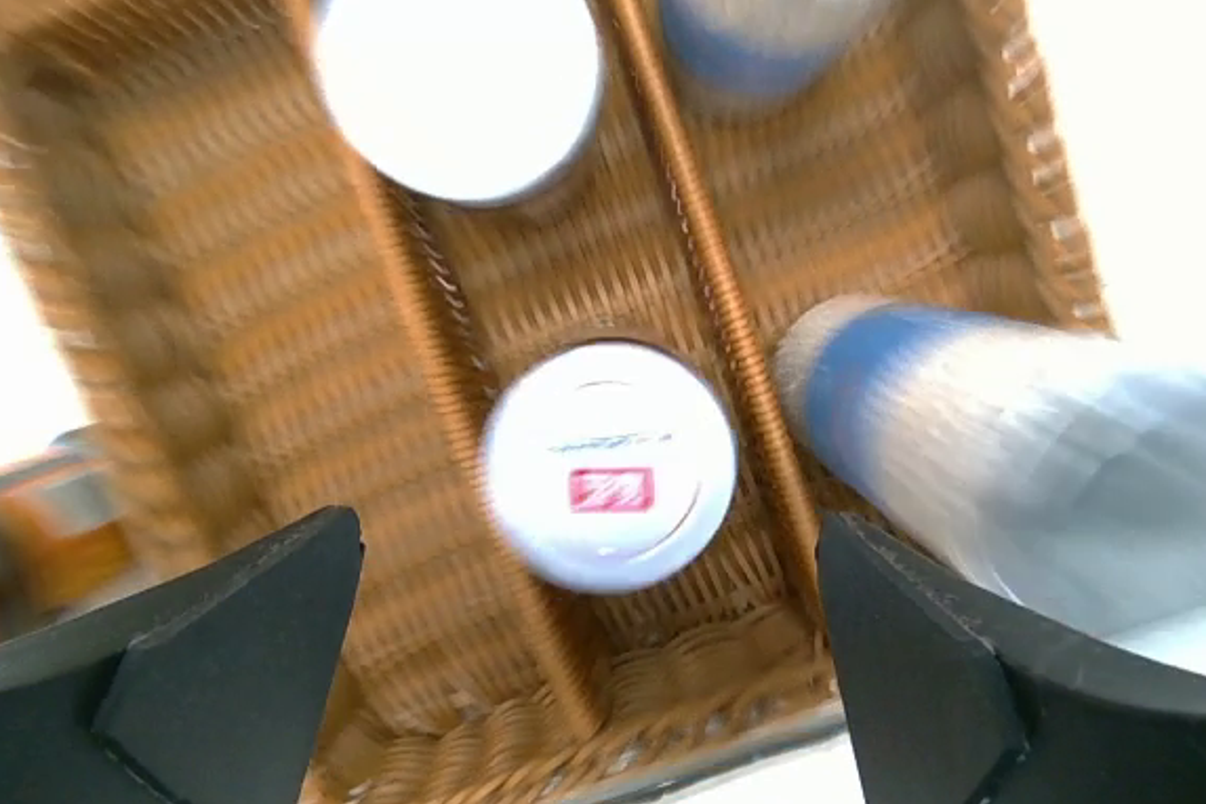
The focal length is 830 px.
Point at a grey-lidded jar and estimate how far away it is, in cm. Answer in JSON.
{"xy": [762, 3], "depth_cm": 16.2}
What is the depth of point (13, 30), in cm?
22.4
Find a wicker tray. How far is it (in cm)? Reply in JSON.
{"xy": [289, 335], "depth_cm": 29.0}
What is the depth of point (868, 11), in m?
0.170
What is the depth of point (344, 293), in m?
0.288
